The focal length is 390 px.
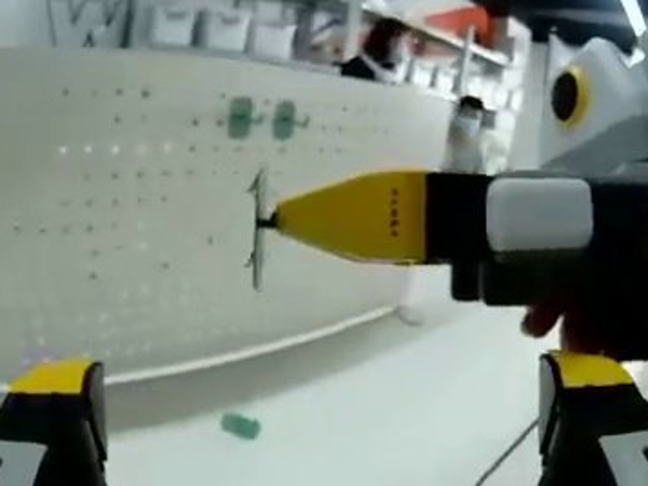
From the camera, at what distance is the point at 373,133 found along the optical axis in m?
0.482

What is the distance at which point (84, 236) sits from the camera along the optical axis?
320 millimetres

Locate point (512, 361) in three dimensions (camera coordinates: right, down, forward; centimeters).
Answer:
(30.1, 20.2, 55.4)

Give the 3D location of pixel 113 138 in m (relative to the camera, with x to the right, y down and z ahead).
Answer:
(-0.190, -0.088, 0.301)

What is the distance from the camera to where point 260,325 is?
50.0 cm

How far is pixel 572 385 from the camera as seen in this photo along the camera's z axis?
8.2cm

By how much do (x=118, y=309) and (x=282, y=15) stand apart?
9.616 ft

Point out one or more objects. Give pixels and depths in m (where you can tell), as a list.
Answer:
- white pegboard mounting plate (97,229): 0.325 m
- cable (485,476)

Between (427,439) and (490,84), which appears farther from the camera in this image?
(490,84)

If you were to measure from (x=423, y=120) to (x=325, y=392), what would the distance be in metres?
0.401

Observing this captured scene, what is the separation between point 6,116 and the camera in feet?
0.761

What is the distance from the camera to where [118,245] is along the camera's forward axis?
1.131 feet

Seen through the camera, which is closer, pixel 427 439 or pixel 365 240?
pixel 365 240

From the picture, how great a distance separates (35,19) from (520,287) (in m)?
2.889

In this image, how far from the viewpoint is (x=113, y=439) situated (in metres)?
0.326

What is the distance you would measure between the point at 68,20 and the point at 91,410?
2821mm

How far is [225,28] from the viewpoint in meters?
1.921

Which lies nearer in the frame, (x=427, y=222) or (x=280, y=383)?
(x=427, y=222)
